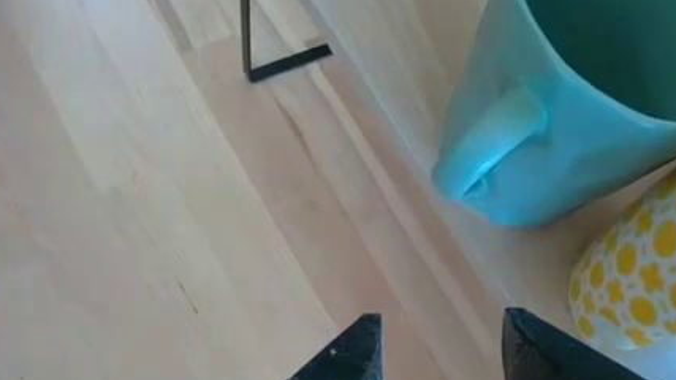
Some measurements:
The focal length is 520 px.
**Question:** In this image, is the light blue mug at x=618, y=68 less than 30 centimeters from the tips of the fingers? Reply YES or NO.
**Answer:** YES

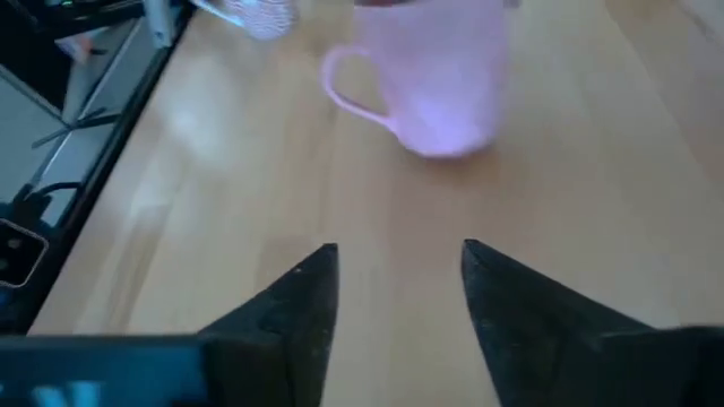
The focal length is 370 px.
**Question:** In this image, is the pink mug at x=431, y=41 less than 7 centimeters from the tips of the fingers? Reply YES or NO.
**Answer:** NO

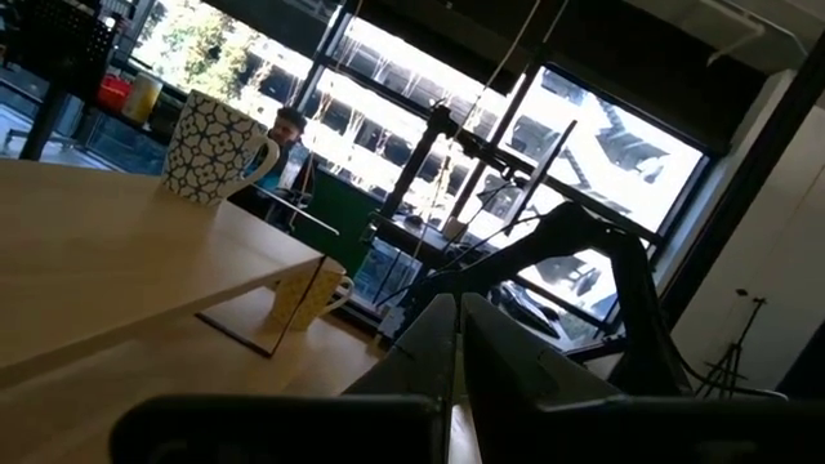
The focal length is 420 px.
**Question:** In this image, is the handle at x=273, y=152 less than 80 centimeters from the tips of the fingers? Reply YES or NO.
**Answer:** YES

